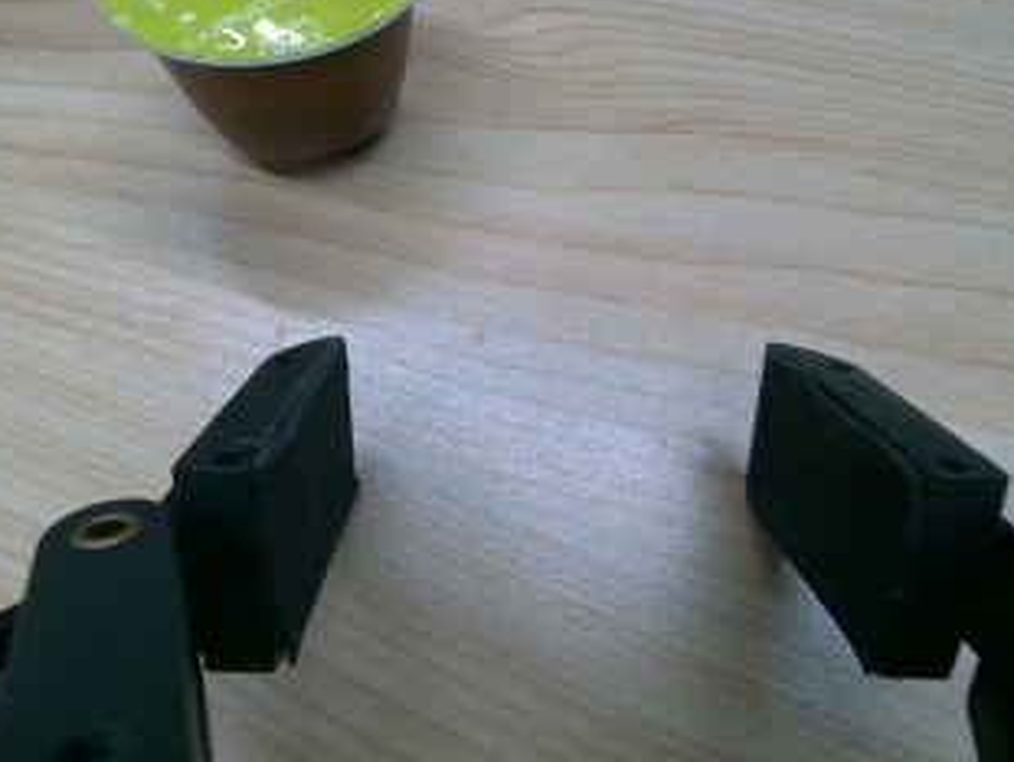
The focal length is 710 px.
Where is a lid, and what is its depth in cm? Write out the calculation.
Location: (224, 21)
Endpoints: (112, 21), (390, 21)
Size in pixels = 390 - 112 = 278 px
Physical size ≈ 4.2 cm
Distance from the camera = focal length * physical size / size in pixels = 710 * 4.2 / 278 = 10.7 cm
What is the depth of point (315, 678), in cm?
9.5
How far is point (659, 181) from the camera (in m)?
0.137
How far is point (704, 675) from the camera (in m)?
0.095
